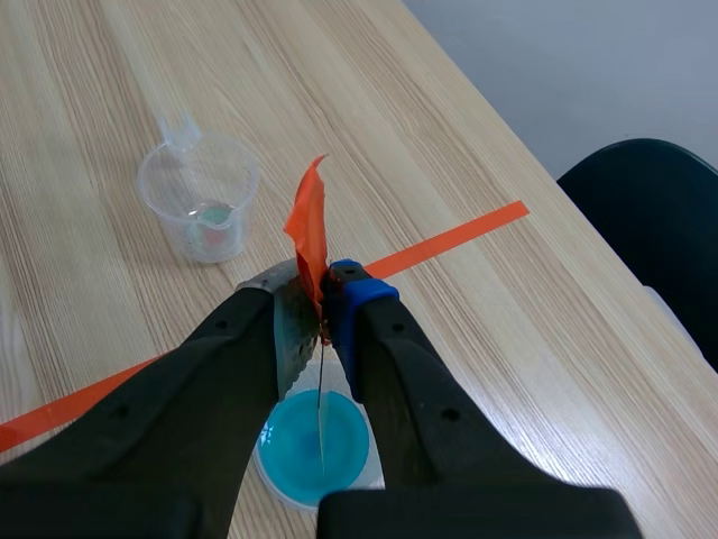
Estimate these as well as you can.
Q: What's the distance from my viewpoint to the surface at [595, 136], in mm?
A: 1060 mm from the camera.
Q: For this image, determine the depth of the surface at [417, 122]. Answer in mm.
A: 545 mm from the camera.
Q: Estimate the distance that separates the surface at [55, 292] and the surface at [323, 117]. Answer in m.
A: 0.331 m
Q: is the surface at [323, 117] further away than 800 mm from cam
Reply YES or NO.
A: NO
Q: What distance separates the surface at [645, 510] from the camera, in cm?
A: The depth is 38.0 cm.
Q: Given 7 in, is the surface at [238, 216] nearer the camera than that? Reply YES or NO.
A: NO
